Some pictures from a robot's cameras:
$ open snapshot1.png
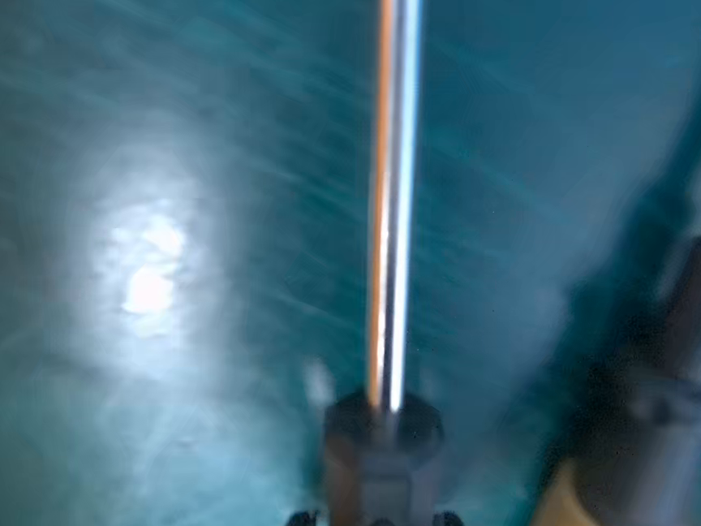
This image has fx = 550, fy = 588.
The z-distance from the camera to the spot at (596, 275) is 8 centimeters.
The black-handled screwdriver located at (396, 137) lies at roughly 7 centimeters from the camera.
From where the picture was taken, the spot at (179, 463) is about 9 centimeters away.
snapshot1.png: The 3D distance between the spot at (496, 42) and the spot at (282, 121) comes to 3 centimeters.
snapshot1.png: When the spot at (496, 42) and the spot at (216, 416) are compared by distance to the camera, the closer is the spot at (496, 42).
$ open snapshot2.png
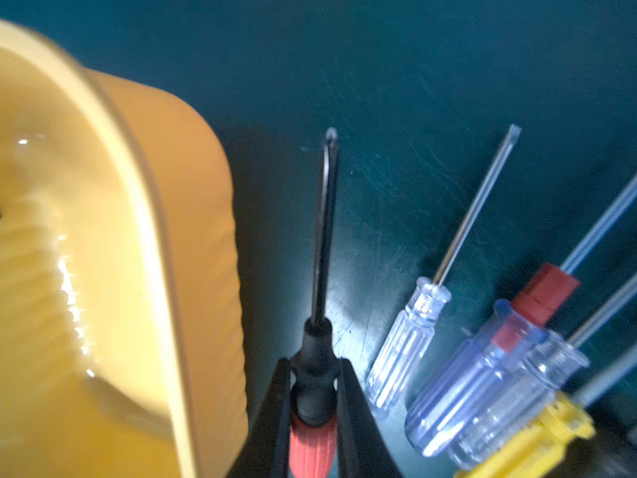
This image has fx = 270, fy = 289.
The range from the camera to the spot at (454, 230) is 13 centimeters.
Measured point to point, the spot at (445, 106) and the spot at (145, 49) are 17 centimeters apart.
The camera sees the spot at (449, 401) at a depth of 13 centimeters.
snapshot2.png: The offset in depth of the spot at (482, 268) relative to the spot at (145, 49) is -3 centimeters.
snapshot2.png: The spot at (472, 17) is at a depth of 11 centimeters.
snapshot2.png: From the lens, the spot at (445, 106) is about 12 centimeters away.
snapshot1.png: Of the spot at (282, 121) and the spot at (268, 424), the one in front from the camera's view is the spot at (282, 121).
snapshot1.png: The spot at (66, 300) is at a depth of 8 centimeters.
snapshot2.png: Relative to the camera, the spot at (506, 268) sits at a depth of 13 centimeters.
